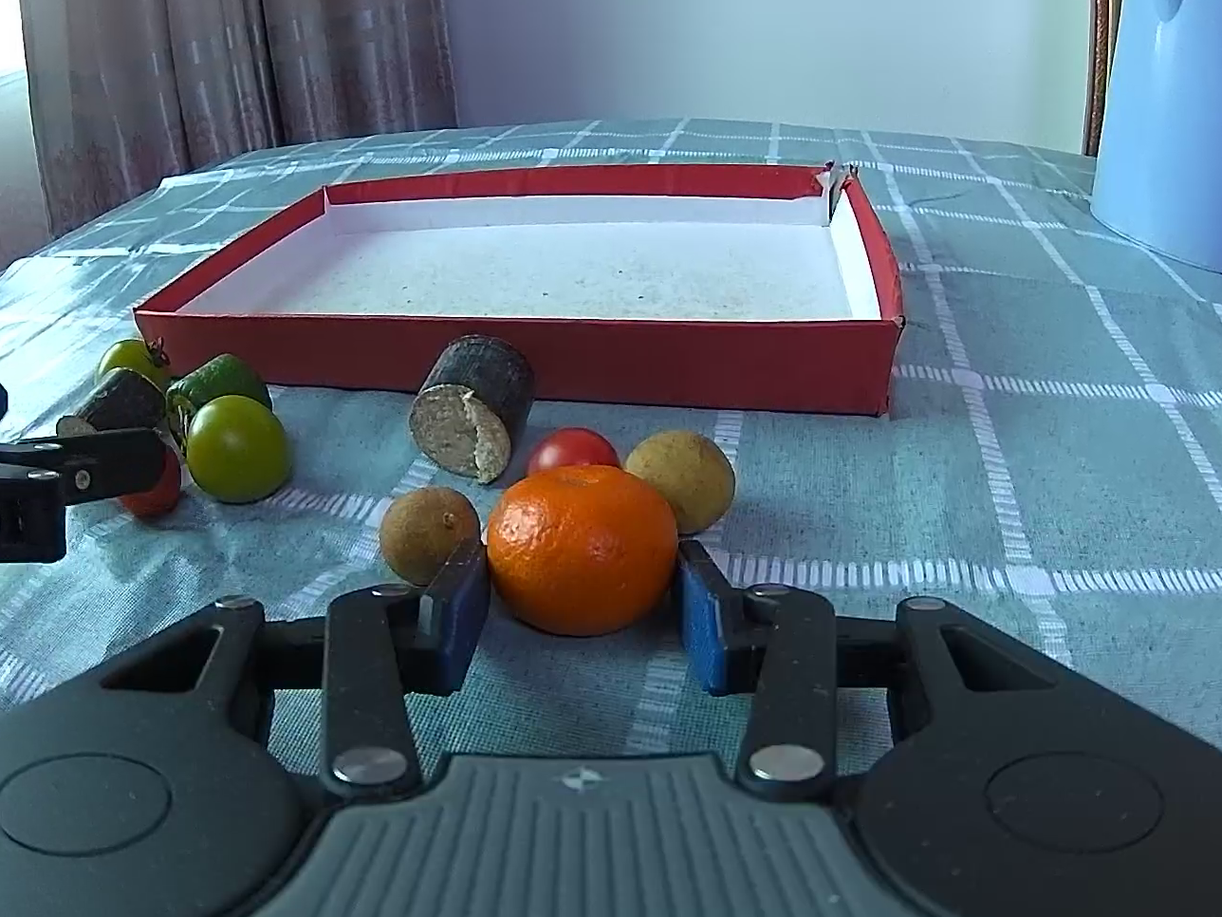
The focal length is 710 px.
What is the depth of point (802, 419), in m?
0.227
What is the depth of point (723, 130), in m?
0.631
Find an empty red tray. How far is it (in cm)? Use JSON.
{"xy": [616, 363], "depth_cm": 23.1}
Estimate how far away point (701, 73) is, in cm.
113.8
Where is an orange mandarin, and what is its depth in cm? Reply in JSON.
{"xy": [582, 549], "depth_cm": 12.6}
